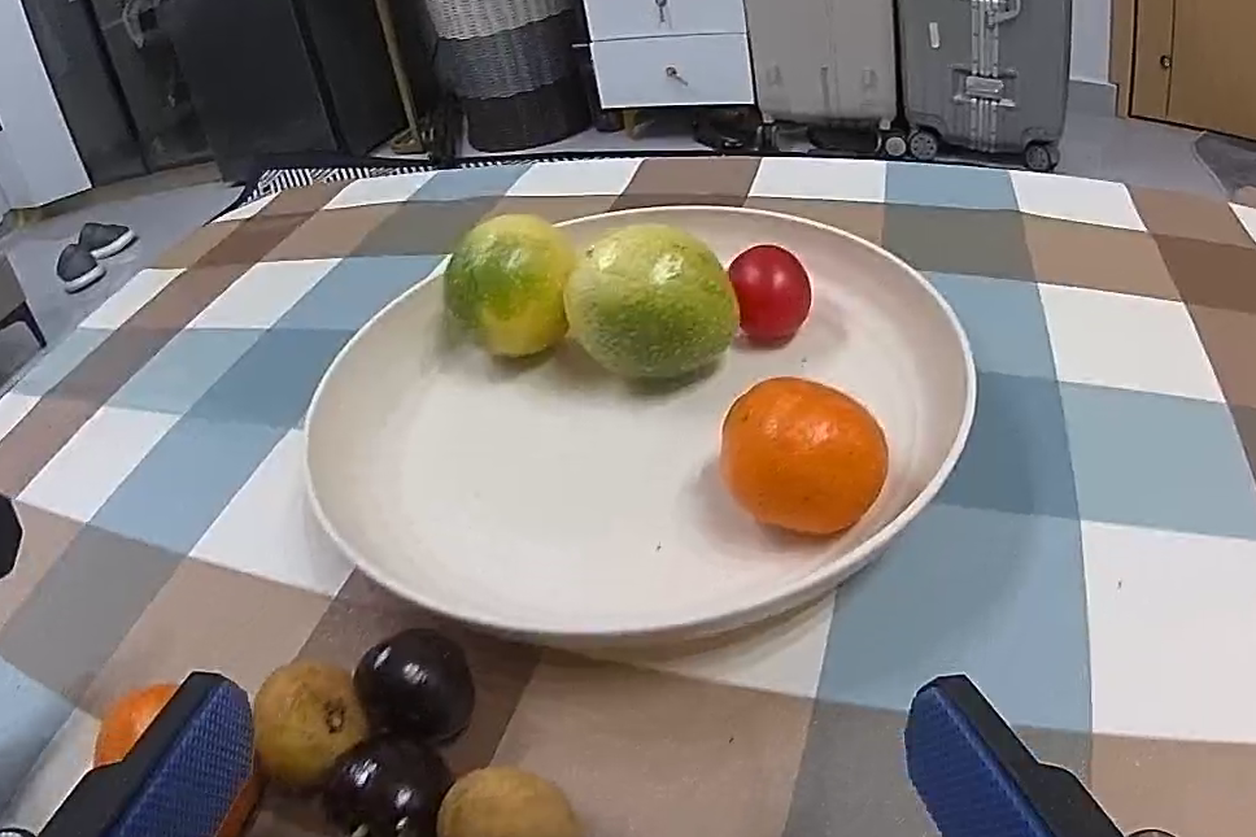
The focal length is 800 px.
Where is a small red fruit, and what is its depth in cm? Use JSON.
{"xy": [771, 293], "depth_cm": 23.0}
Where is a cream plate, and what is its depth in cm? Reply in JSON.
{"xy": [531, 501], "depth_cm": 21.0}
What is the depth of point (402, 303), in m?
0.258
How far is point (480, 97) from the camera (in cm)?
170.6
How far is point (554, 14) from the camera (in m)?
1.596
